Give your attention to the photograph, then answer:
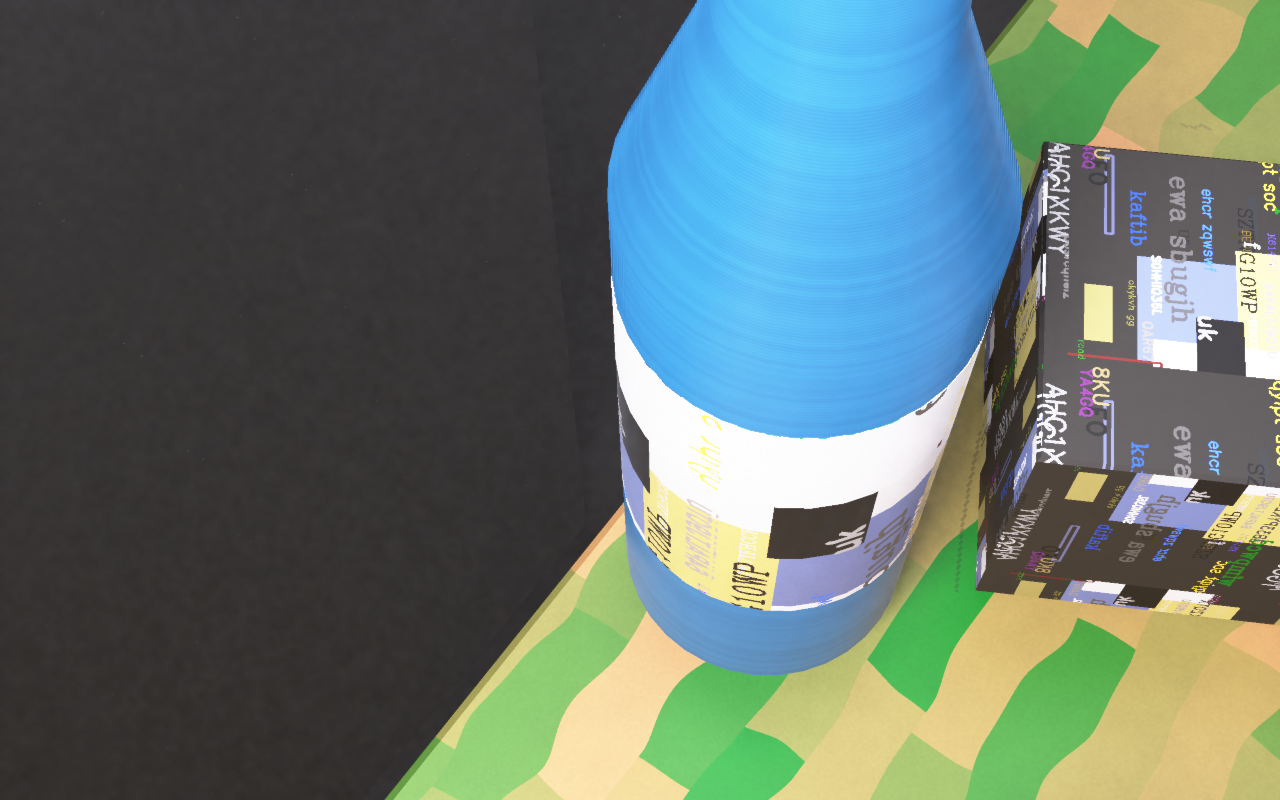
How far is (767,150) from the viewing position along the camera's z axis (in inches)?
8.12

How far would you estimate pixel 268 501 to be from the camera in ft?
2.56

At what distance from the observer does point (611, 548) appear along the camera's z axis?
364 millimetres

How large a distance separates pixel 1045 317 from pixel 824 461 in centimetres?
7.8

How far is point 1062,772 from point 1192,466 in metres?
0.08

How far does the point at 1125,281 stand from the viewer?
315mm

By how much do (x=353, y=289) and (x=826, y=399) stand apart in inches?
20.63

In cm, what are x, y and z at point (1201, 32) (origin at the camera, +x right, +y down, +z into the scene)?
(14.4, -9.4, 42.7)

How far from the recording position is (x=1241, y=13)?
42.9 cm

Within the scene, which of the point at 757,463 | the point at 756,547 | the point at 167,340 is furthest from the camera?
the point at 167,340

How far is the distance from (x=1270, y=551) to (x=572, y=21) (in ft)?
3.99

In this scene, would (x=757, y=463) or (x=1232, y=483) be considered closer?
(x=757, y=463)

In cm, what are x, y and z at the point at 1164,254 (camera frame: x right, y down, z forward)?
(10.0, -2.8, 31.8)

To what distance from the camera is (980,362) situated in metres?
0.38

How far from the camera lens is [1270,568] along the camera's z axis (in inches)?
12.91

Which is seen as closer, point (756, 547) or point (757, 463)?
point (757, 463)

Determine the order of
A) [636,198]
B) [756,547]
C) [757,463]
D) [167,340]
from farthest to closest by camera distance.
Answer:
1. [167,340]
2. [756,547]
3. [757,463]
4. [636,198]

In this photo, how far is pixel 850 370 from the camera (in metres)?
0.23

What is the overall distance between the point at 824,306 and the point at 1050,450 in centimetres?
9.5

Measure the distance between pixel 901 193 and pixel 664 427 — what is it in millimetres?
70

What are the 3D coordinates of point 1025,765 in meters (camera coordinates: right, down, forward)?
(0.079, 0.075, 0.342)

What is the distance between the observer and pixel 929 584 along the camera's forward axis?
14.16 inches
